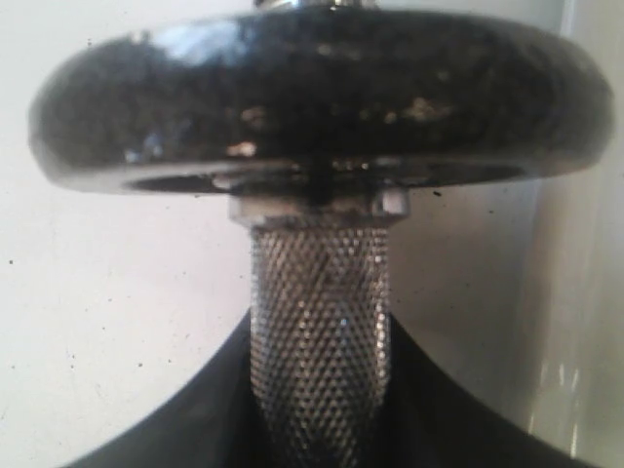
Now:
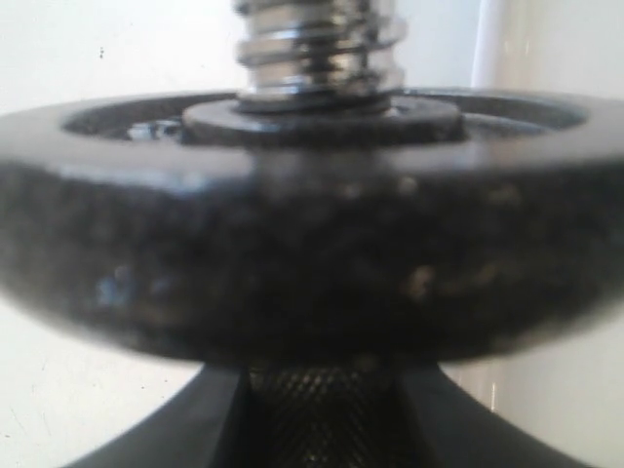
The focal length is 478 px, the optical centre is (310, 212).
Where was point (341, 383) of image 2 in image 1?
moved
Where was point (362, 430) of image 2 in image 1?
moved
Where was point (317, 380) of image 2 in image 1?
moved
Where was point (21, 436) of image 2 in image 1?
out of view
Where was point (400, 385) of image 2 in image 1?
on the gripper
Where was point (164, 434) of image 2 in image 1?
on the gripper
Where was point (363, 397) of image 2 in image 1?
moved
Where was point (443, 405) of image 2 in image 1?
on the gripper
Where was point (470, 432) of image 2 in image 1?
on the gripper
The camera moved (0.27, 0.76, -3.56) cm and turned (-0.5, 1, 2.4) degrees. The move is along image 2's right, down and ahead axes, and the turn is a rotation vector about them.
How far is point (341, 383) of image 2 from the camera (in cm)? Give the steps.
Match in image 1: it moved, so can't triangulate
Estimated depth ≈ 7.5 cm
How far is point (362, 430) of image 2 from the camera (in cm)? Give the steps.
Match in image 1: it moved, so can't triangulate
Estimated depth ≈ 7.6 cm
